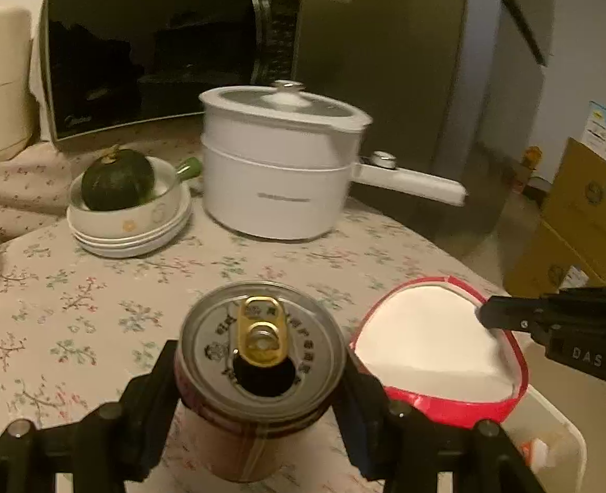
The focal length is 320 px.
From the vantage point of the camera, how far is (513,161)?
0.949 metres

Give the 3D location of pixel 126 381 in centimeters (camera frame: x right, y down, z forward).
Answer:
(-15.0, 11.7, 23.0)

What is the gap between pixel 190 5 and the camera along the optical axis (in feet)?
1.198

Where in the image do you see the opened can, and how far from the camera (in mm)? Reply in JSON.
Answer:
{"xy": [261, 357], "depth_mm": 81}

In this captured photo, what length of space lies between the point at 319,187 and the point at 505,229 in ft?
5.014

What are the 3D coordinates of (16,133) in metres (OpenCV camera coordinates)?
(-0.474, -0.211, 0.360)

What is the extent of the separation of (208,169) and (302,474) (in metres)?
0.369

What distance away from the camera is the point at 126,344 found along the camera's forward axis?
26.1 cm

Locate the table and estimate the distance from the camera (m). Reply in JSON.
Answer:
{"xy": [58, 316], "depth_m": 0.260}

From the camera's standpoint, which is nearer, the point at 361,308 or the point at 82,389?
the point at 82,389

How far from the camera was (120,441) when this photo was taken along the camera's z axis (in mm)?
59

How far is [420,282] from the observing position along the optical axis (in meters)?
0.214

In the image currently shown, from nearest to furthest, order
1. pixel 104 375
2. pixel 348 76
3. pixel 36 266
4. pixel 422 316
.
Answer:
pixel 422 316 → pixel 104 375 → pixel 36 266 → pixel 348 76

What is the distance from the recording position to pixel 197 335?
85 mm

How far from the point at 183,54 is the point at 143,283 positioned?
353 millimetres

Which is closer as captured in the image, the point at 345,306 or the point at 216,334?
the point at 216,334

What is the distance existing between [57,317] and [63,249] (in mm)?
127

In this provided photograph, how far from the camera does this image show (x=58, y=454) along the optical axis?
0.050m

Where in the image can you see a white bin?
(556,451)

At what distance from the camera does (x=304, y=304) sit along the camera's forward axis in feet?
0.331
